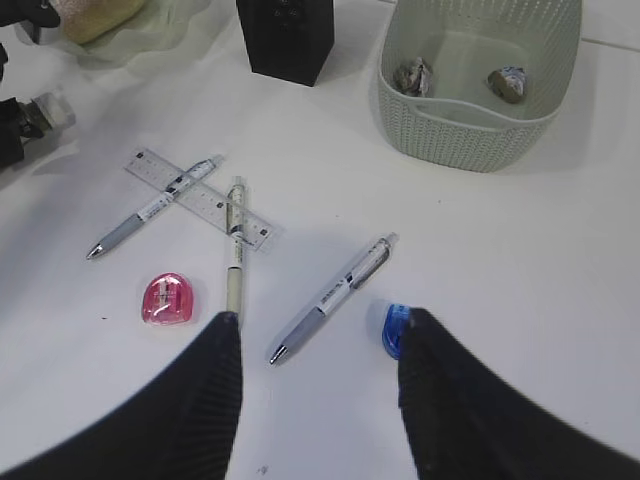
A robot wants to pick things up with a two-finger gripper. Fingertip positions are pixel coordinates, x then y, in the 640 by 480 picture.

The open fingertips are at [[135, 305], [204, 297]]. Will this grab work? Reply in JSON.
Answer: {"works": true}

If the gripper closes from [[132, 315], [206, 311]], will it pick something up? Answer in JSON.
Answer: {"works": true}

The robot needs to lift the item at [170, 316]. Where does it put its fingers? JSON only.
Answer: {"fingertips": [[136, 302], [206, 300]]}

